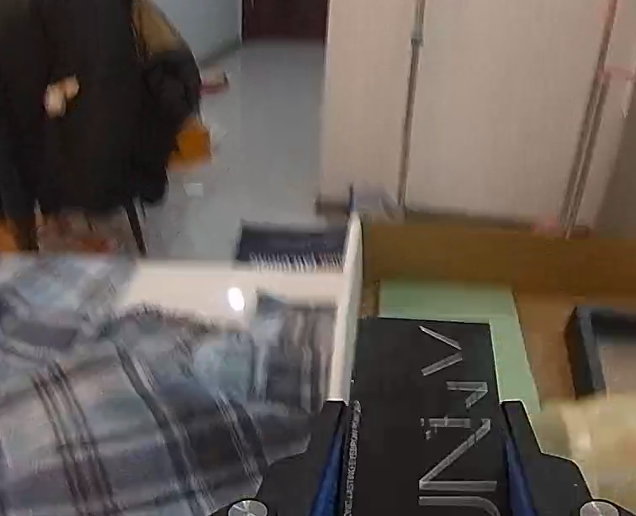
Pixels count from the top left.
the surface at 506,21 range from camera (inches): 51
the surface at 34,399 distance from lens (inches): 7
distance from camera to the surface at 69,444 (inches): 7
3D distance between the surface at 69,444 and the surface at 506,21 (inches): 58
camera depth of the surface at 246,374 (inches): 9
